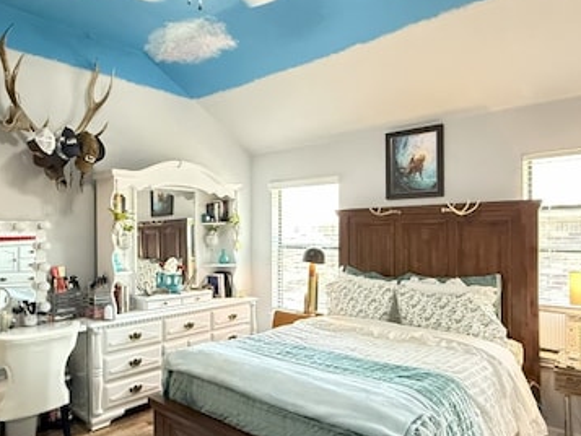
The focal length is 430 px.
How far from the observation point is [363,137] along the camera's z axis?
4.30 m

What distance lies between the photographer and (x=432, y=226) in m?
3.76

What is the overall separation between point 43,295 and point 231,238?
6.36 ft

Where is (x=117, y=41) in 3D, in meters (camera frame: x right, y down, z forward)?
(-1.53, -1.55, 3.72)

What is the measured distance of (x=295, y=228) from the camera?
16.0 feet

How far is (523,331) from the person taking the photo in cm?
330

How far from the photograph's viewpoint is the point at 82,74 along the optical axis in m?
3.60

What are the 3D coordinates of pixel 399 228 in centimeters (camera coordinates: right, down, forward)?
(95, 10, 393)

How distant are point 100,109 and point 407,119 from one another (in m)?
2.74

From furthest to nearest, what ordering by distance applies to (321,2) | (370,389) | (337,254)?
1. (337,254)
2. (321,2)
3. (370,389)

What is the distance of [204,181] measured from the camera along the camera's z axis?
4230 millimetres

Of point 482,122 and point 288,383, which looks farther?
point 482,122

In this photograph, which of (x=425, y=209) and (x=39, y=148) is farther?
(x=425, y=209)

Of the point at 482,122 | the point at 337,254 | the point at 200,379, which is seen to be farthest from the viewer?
the point at 337,254

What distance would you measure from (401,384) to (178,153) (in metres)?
3.21

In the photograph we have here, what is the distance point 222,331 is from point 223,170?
1811 mm

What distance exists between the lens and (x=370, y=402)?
1882 mm

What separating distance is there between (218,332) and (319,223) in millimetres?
1573

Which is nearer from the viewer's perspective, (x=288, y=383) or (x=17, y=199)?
(x=288, y=383)

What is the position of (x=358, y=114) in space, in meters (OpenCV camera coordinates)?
(0.61, -0.95, 4.11)

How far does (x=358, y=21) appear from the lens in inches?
124

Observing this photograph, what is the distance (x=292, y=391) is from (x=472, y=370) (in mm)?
1085

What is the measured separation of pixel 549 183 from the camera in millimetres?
3427
